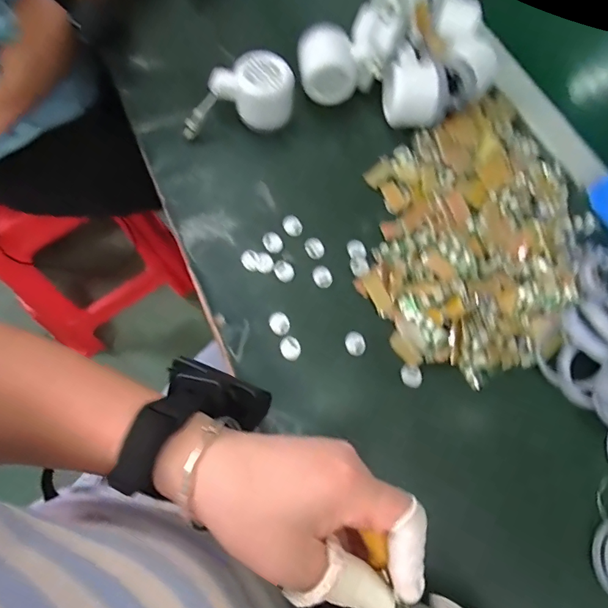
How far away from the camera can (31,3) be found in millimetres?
460

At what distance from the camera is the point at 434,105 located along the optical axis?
0.462 meters

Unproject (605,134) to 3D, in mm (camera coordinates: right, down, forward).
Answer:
(337, -189, 491)

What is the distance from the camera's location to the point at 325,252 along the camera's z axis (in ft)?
1.418

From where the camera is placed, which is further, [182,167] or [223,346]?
[182,167]

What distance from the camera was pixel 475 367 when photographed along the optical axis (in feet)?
1.236

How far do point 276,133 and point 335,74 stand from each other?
0.290 ft

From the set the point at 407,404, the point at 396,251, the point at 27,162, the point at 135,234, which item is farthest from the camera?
the point at 135,234

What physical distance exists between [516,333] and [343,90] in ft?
1.042

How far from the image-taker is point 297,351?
1.281 ft

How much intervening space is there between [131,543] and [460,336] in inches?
11.29

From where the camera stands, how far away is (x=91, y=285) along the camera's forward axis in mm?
1158

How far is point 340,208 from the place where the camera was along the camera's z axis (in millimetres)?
458

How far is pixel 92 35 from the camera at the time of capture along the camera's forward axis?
50.4 centimetres

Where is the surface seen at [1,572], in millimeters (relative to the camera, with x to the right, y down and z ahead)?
(-111, 99, 165)

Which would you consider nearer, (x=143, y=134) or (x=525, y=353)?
(x=525, y=353)

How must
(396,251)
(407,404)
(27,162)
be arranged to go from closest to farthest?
(407,404), (396,251), (27,162)

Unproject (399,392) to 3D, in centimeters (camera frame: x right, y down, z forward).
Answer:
(8.1, 7.5, 37.6)

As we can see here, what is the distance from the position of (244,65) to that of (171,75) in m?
0.141

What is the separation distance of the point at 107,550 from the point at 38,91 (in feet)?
1.684

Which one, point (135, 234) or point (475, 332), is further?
point (135, 234)

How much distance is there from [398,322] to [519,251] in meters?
0.141

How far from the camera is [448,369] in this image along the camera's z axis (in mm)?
383
